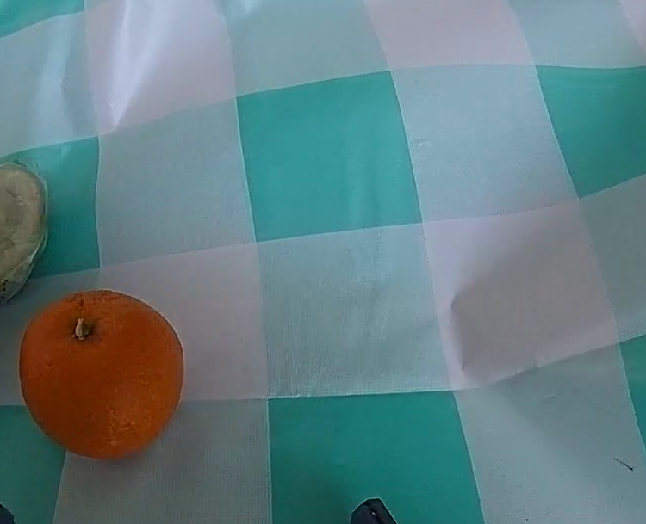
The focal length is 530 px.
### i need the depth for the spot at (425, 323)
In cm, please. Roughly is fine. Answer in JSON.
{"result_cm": 17}

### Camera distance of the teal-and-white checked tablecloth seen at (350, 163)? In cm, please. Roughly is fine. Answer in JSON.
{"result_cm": 18}

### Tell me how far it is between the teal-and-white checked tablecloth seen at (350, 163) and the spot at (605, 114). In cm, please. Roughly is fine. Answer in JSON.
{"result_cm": 10}

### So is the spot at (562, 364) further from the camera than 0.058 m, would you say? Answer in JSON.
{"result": true}

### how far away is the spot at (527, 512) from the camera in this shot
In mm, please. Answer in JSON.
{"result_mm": 127}

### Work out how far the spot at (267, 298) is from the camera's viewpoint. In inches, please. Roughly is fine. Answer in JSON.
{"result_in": 7}

